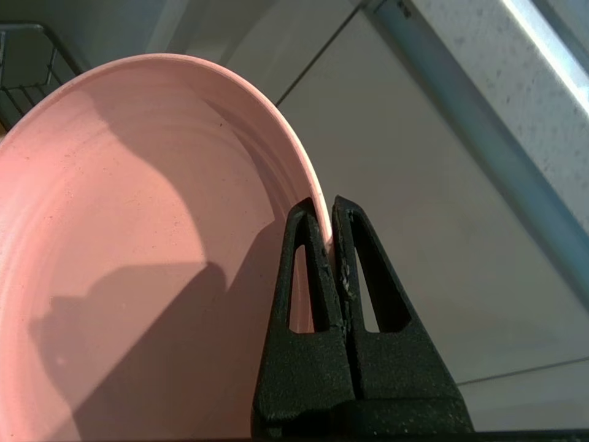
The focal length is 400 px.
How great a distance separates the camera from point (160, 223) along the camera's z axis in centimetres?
19.2

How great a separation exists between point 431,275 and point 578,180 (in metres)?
0.142

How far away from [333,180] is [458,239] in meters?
0.120

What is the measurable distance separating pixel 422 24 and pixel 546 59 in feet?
0.273

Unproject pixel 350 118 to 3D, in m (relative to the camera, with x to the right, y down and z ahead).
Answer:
(0.047, -0.086, 0.336)

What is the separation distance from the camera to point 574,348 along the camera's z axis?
31.4 cm

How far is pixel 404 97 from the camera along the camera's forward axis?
30.4 centimetres

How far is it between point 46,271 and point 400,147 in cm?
25.8

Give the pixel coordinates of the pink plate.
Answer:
(109,257)

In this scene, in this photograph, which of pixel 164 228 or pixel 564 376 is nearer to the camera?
pixel 164 228

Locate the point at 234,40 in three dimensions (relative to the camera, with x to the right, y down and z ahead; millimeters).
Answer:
(-54, -163, 362)

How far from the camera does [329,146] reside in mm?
358

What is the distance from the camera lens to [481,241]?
1.051 feet

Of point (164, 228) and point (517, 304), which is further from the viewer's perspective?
point (517, 304)

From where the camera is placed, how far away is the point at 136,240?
0.636ft

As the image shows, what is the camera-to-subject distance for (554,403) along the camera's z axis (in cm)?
33.8

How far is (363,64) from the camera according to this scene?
12.23 inches
